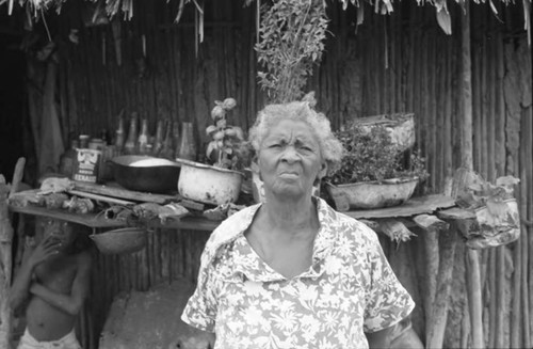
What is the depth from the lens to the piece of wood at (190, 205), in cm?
414.1
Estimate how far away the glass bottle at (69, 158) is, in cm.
520.3
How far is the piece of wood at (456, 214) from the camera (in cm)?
416.4
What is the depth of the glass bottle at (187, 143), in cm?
491.4
